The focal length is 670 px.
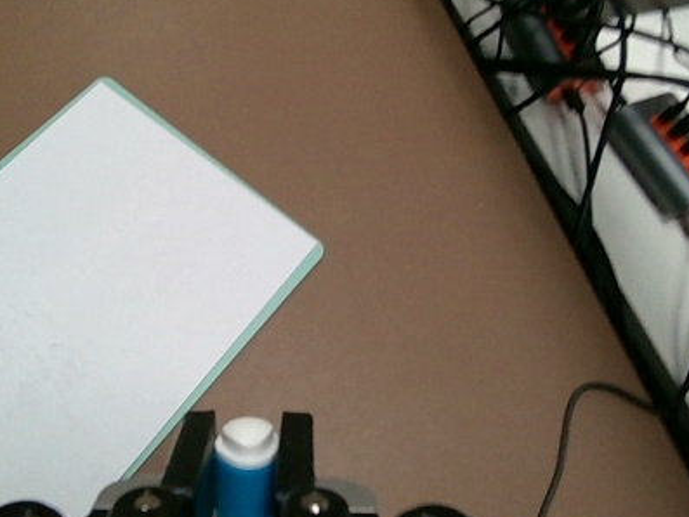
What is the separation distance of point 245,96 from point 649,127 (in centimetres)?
31.5

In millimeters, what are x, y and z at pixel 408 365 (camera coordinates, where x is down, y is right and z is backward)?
(70, 42, -458)

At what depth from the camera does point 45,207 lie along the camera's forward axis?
0.46 m

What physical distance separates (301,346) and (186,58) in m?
0.25

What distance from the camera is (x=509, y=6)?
553 mm

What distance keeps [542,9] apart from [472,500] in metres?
0.38

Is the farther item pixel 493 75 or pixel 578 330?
pixel 493 75

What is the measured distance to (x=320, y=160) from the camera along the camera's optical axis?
50.4 cm

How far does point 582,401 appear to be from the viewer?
18.38 inches

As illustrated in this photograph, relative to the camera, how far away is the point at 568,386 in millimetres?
470

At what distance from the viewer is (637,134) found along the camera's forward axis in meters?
0.53

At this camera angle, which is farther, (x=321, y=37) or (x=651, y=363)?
(x=321, y=37)

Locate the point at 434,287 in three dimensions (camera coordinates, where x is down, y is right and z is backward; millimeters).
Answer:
(19, 63, -481)

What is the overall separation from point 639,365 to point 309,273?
0.24m

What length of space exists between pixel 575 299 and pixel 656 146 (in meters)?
0.14

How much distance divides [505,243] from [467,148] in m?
0.08

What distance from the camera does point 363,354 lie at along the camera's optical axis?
45.6 centimetres

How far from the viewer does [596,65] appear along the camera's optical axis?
53.5cm

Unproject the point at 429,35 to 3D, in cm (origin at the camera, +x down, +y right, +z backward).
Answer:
(-19.0, 7.2, -56.4)

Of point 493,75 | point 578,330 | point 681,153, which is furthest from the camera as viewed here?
point 493,75

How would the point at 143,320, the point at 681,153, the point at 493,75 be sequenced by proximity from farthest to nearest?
the point at 493,75 > the point at 681,153 > the point at 143,320

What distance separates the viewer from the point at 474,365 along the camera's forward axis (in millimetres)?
465

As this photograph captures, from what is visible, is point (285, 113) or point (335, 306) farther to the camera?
point (285, 113)
